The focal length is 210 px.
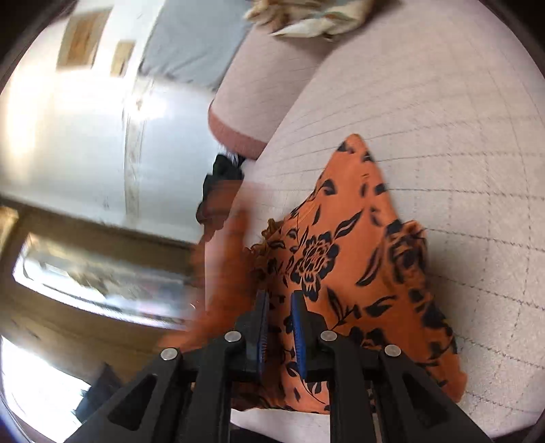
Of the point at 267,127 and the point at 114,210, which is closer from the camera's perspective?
the point at 267,127

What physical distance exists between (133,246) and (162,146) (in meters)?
0.64

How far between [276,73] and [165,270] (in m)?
1.13

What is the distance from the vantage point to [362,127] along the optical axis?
0.23 meters

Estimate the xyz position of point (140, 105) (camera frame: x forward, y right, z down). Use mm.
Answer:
(628, -572, -572)

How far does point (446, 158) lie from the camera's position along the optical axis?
0.423ft

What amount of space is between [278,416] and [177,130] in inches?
39.78

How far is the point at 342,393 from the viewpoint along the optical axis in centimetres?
5.0

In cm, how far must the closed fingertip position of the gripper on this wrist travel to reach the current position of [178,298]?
112.3

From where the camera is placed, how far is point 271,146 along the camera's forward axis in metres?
0.52

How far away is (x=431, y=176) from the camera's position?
0.14m

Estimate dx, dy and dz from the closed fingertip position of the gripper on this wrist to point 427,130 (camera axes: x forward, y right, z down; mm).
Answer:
(15, 148, -143)

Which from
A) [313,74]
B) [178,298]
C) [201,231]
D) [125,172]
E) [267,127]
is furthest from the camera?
[201,231]

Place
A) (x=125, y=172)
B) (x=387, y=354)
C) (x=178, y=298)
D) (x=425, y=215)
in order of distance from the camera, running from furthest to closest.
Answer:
(x=178, y=298) → (x=125, y=172) → (x=425, y=215) → (x=387, y=354)

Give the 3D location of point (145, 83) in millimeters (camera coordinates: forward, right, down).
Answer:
(557, -525, -632)

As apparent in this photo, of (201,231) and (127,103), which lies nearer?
(127,103)

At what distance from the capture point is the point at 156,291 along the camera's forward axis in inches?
40.06

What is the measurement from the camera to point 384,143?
0.657 feet

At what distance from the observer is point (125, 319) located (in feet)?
2.98

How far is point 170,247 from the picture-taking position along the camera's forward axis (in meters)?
1.22

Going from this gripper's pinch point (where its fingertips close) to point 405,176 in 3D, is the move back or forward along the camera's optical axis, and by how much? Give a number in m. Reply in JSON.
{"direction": "forward", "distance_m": 0.044}

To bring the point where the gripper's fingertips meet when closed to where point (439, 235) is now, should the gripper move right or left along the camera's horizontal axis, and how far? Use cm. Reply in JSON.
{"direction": "right", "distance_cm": 13.3}

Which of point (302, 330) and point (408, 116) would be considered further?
point (408, 116)

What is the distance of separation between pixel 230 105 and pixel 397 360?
2.154 feet

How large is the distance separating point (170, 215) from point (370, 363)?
1298 mm

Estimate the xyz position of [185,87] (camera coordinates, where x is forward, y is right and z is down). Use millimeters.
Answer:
(617, -353, -603)

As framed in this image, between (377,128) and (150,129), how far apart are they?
92.9 centimetres
